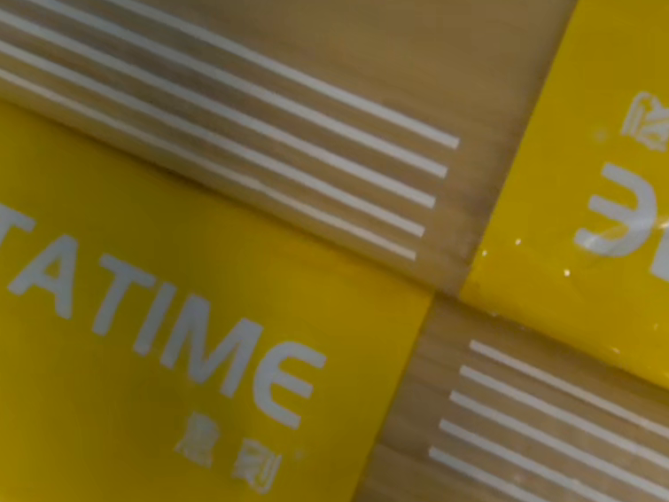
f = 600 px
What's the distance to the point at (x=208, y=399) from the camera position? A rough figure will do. 12 centimeters
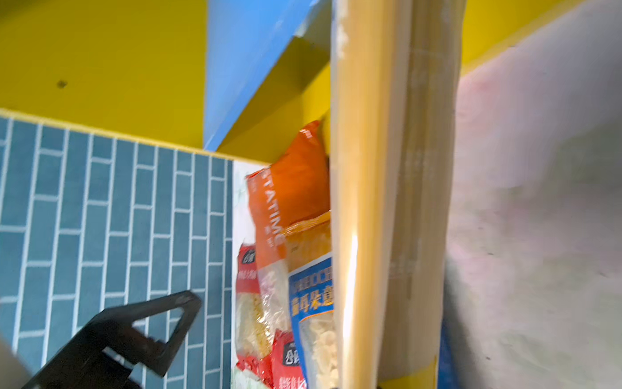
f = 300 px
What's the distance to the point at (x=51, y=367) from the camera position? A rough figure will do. 18 centimeters
